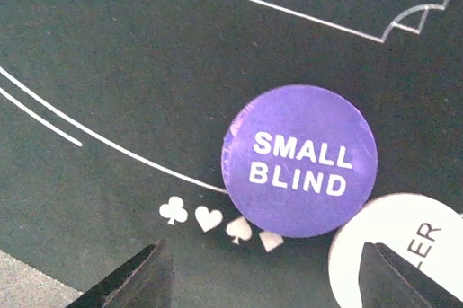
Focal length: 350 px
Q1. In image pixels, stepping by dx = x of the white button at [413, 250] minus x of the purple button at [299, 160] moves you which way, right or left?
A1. Right

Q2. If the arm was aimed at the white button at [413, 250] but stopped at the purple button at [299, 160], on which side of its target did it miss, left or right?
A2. Left

